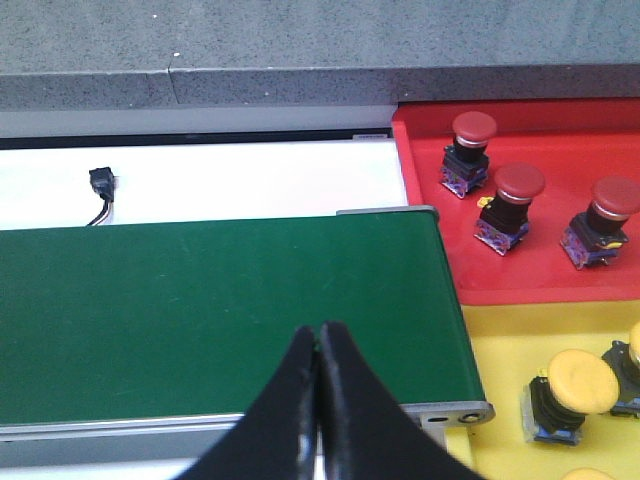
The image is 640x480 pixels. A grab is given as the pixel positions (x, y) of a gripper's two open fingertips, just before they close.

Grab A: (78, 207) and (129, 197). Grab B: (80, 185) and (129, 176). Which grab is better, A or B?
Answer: B

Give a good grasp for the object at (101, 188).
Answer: [[81, 193], [128, 180]]

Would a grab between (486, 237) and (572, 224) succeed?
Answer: No

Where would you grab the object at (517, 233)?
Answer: [[475, 193], [548, 216]]

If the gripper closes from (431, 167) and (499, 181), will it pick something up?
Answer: No

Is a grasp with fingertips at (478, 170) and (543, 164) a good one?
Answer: No

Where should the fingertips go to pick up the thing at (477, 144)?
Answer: [[436, 143], [502, 156]]

